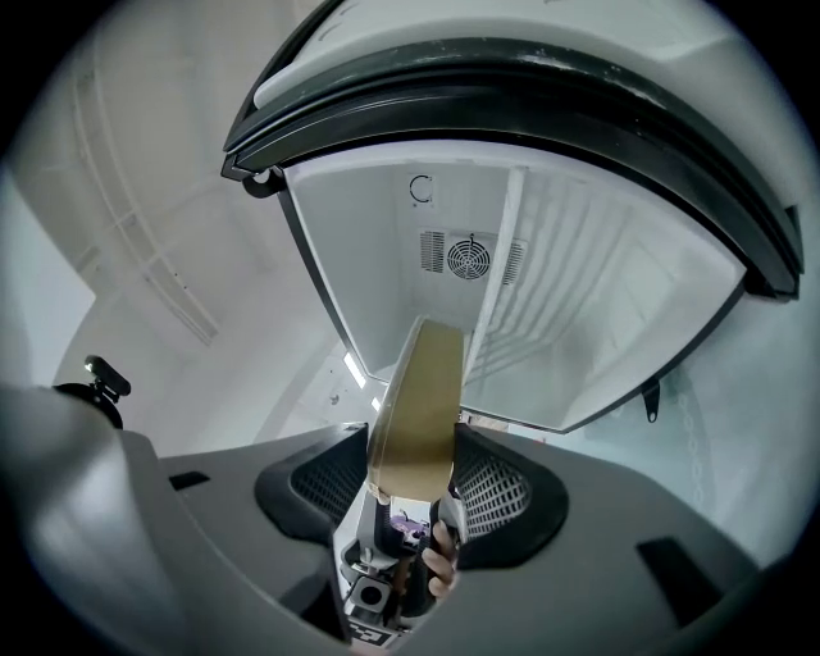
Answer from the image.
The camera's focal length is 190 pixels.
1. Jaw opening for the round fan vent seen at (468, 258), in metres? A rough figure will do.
0.08 m
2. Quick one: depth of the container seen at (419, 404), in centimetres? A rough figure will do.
11 cm
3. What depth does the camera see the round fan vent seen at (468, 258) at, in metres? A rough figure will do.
0.34 m
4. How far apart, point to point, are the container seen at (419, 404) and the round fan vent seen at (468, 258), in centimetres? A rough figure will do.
30 cm
